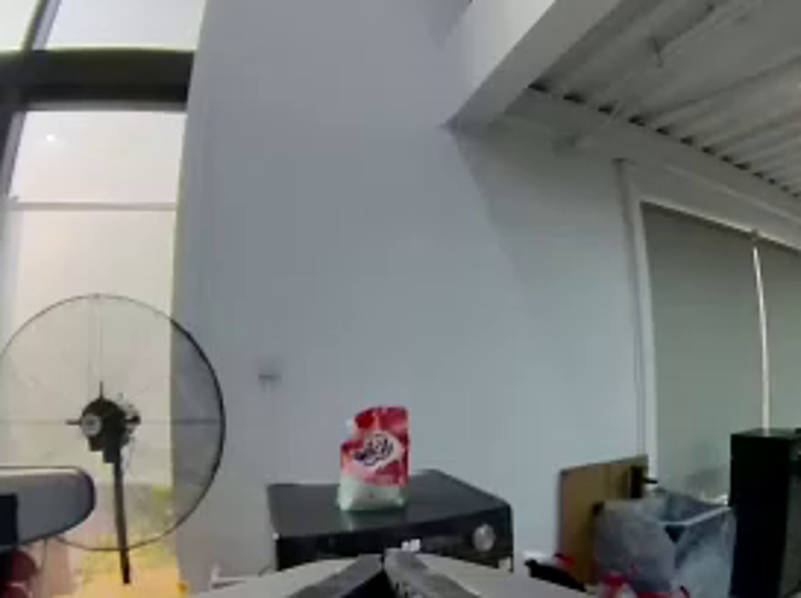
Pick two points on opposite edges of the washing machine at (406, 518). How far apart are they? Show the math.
Physical size ~ 59.5 cm
Edges: (271, 522), (512, 516)
Size in pixels = sqrt((512 - 271)**2 + (522 - 516)**2) = 241 px
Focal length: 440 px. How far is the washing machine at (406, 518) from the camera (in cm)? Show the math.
Distance = focal length * physical size / size in pixels = 440 * 59.5 / 241 = 108.6 cm
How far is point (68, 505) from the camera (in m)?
0.14
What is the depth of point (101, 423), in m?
1.27
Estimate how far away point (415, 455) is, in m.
1.82
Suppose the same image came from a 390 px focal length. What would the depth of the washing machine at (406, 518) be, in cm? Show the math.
Distance = focal length * physical size / size in pixels = 390 * 59.5 / 241 = 96.3 cm
